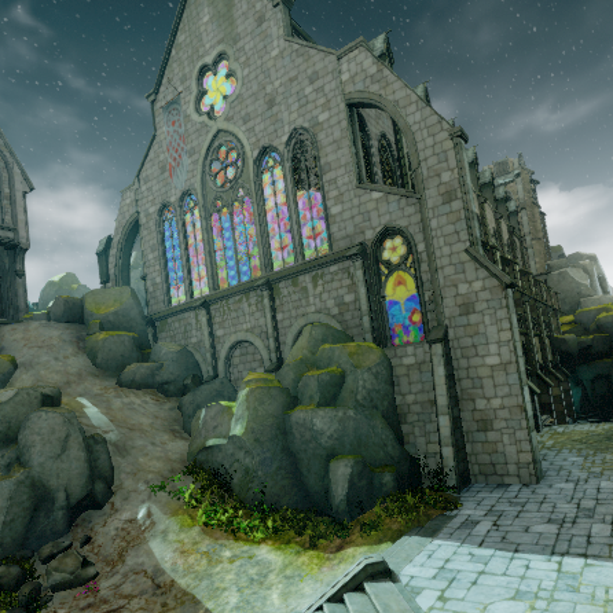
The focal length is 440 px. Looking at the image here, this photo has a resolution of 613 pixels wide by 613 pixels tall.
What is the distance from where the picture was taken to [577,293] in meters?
52.0

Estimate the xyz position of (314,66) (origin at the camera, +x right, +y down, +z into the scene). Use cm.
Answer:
(52, -1169, 2310)

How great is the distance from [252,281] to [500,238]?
31828 millimetres

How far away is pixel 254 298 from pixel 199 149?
1037 centimetres

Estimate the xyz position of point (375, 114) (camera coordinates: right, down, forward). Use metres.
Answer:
(3.96, -10.45, 25.24)

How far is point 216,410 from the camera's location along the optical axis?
18787 mm

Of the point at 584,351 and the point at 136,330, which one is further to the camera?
the point at 584,351

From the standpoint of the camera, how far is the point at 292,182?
77.4 ft

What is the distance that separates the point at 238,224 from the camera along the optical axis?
127 ft

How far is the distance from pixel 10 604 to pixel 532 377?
31.6 metres

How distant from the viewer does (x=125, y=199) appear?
32474 millimetres

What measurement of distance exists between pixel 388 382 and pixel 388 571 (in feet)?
26.5

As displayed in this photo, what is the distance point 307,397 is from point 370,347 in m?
3.23

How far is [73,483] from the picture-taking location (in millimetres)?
15247

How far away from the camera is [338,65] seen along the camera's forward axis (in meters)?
22.0

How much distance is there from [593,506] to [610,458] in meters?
6.58

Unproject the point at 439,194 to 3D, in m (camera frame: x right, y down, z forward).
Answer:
(5.55, -4.57, 18.33)

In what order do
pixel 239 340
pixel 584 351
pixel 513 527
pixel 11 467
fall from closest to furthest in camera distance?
pixel 513 527 < pixel 11 467 < pixel 239 340 < pixel 584 351

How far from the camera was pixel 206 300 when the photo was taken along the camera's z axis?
2616 centimetres

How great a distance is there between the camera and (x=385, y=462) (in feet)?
50.7

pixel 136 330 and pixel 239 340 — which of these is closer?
pixel 239 340

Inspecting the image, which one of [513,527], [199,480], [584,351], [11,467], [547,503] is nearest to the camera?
[513,527]

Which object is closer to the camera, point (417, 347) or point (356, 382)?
point (356, 382)
